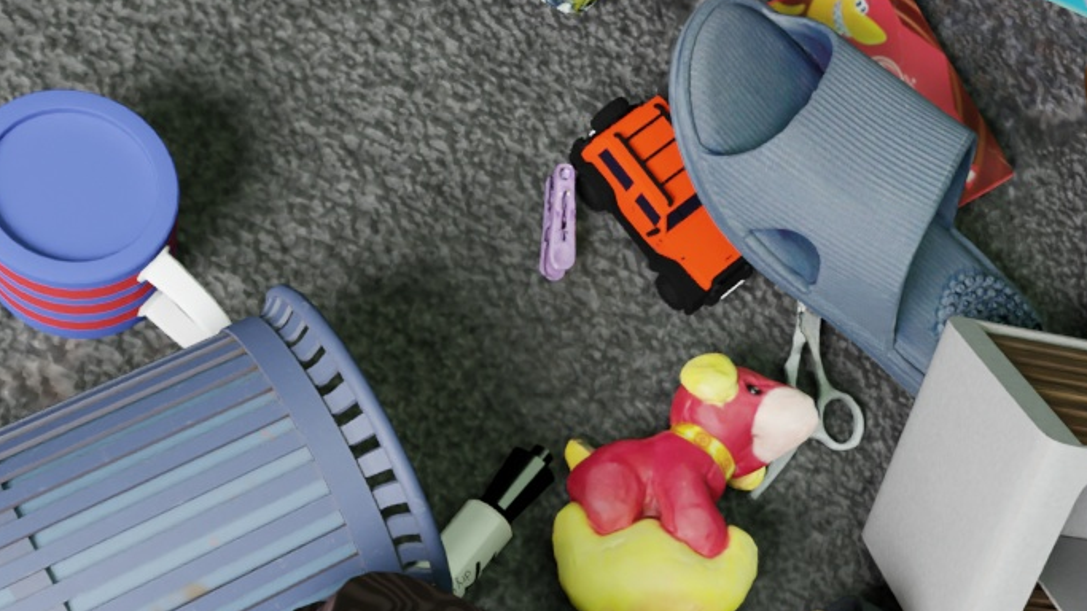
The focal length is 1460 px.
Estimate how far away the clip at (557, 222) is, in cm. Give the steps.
Edge pixels: (563, 162), (555, 282)
Real size ≈ 5.4 cm
Apparent size = √((563 - 555)² + (282 - 162)²) = 120 px
Depth = focal length × real size / apparent size = 1460 × 5.4 / 120 = 65.7 cm
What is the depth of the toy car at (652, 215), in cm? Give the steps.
Edge pixels: (606, 103), (708, 306)
Real size ≈ 10.4 cm
Apparent size = √((708 - 606)² + (306 - 103)²) = 227 px
Depth = focal length × real size / apparent size = 1460 × 10.4 / 227 = 66.9 cm
